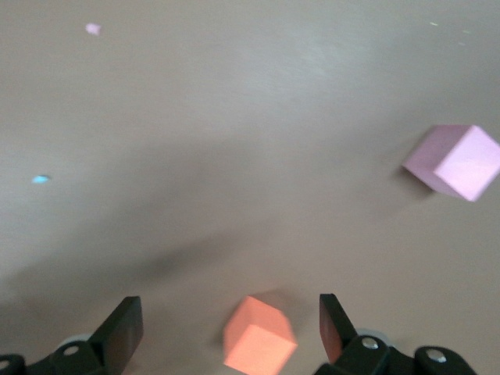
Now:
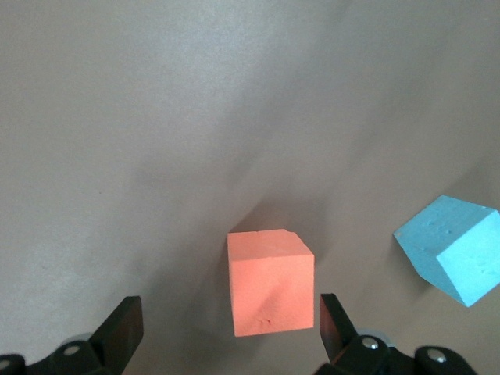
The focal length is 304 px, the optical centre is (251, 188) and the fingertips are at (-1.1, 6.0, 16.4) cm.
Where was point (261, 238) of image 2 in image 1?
[266, 311]
